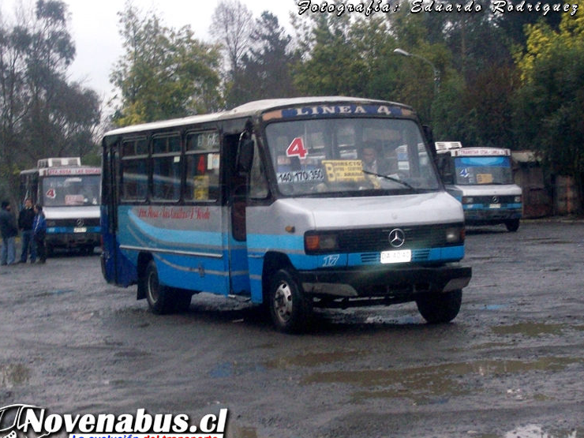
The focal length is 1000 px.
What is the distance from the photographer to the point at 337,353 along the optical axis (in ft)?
31.1

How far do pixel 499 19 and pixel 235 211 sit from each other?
5813 cm

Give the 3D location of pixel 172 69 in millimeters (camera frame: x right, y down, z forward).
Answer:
(-5961, -7437, 49962)

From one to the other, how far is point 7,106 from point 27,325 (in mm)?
46206

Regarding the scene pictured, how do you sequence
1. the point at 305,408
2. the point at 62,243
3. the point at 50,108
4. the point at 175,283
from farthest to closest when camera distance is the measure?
the point at 50,108 > the point at 62,243 > the point at 175,283 > the point at 305,408

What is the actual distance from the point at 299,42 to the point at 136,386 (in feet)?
180

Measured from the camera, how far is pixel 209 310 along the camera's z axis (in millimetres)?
14219

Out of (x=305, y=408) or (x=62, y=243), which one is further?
(x=62, y=243)

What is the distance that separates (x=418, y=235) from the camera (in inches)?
418

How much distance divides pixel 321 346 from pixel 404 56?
49.8m

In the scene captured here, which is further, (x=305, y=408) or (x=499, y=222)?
(x=499, y=222)

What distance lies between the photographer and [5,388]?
857 centimetres

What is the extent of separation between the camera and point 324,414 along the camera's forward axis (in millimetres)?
6948

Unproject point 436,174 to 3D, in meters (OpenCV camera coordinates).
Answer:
(1.67, -0.51, 11.57)

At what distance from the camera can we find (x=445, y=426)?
6420mm

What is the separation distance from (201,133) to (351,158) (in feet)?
7.51

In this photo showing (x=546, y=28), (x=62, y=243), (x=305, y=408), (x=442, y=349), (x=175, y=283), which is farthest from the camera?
(x=546, y=28)

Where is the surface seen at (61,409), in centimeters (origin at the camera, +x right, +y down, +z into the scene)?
(-173, 143, 750)

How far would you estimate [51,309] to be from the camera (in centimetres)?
1496

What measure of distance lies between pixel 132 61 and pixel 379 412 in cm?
4449

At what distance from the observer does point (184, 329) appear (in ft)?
39.8

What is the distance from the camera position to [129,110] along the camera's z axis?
158 ft

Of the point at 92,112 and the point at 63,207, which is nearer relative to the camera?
the point at 63,207
